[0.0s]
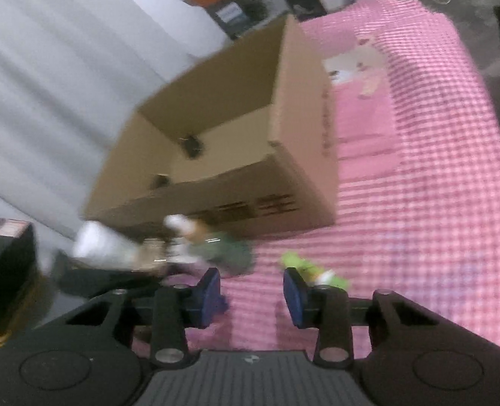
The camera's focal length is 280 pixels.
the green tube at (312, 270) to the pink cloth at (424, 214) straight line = 10.5 centimetres
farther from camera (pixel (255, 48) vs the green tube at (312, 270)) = Pixel (255, 48)
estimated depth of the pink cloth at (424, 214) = 19.7 centimetres
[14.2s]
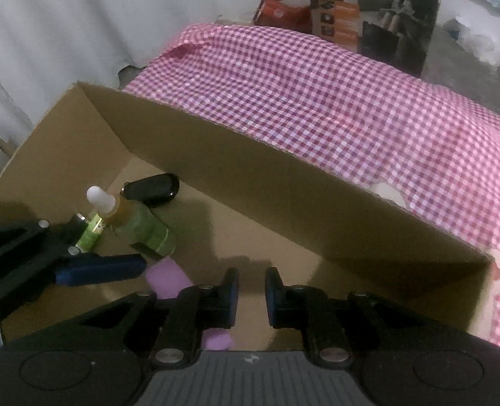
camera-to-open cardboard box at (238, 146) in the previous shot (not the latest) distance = 39.6 centimetres
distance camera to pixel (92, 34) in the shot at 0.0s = 109.1 centimetres
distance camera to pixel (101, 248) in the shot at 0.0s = 29.6 centimetres
